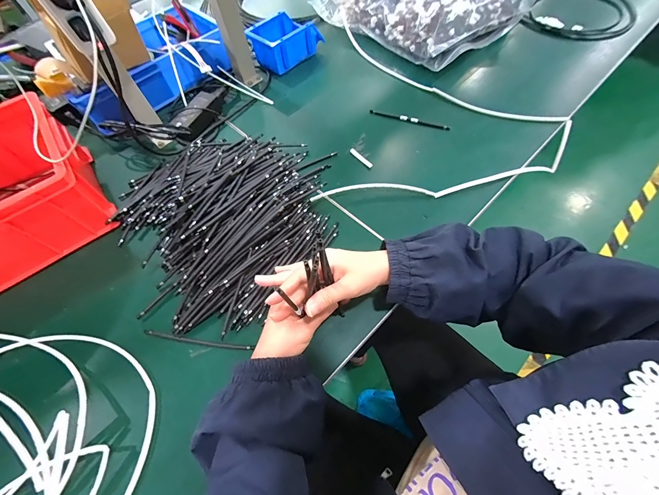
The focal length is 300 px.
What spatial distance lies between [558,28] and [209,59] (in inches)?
31.64

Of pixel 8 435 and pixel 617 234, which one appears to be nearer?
pixel 8 435

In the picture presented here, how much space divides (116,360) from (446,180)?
580 millimetres

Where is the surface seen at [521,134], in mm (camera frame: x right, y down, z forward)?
(363, -213, 568)

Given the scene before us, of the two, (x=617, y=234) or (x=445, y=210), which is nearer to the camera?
(x=445, y=210)

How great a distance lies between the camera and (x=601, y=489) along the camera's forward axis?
0.159m

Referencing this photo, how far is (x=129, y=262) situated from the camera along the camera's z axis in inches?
19.24

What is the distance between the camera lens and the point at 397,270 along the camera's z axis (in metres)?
0.353

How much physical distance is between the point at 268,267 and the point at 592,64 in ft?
2.779

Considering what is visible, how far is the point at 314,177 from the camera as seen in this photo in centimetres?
53.7

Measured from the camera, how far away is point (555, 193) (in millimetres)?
1424

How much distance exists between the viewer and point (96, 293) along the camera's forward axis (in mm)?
465

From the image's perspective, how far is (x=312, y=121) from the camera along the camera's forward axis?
61.1 cm

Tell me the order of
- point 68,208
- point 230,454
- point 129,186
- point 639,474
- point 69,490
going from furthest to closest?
point 129,186 → point 68,208 → point 69,490 → point 230,454 → point 639,474

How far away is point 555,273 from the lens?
315 mm

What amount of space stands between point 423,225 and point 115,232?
1.713 ft

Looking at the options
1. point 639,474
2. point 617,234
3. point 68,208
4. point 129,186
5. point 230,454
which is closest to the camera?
point 639,474

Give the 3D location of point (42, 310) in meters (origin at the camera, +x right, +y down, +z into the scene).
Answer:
(-0.436, 0.095, 0.455)

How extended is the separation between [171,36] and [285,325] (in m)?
0.720

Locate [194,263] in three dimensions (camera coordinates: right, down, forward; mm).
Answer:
(-187, 22, 414)

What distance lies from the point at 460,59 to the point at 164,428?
2.798ft

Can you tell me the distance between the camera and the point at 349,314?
417 mm

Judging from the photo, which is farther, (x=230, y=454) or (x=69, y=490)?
(x=69, y=490)
